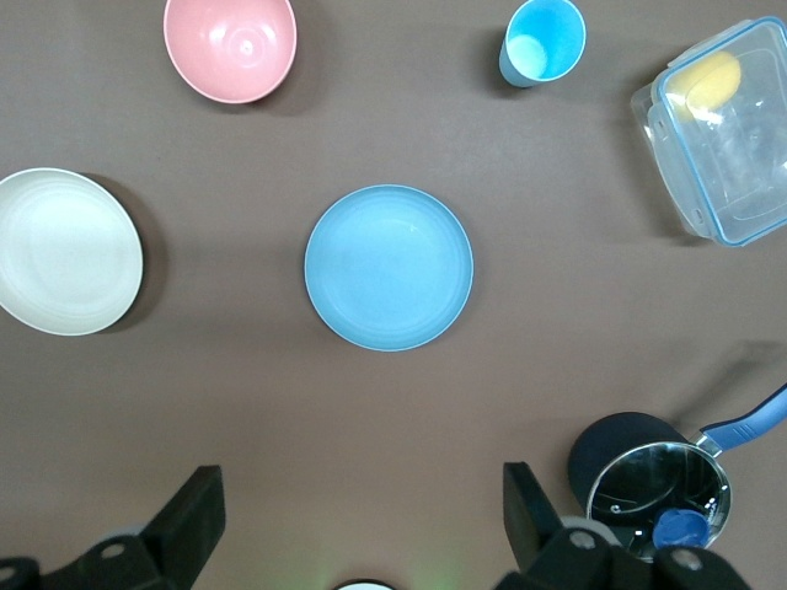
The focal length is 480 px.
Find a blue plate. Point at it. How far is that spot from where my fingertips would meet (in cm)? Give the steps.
Where the fingertips would meet: at (365, 470), depth ≈ 16.4 cm
Blue plate: at (389, 255), depth ≈ 57.0 cm
Ahead = object depth − fingertip depth = 57.0 − 16.4 = 40.6 cm
Right of the fingertips ≈ 0.2 cm
Down from the fingertips ≈ -11.0 cm
Total distance = √(ahead² + right² + down²) = √(40.6² + 0.2² + (-11.0)²) = 42.1 cm
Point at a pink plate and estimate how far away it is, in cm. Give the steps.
Position in the image: (230, 48)
Edge pixels: (169, 51), (294, 51)
Size in pixels = 294 − 169 = 125 px
Actual size ≈ 13.3 cm
Distance from the camera = focal length × actual size ÷ size in pixels = 480 × 13.3 ÷ 125 = 51.1 cm
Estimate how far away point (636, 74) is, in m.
0.534
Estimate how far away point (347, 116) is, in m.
0.543
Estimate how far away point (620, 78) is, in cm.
53.5
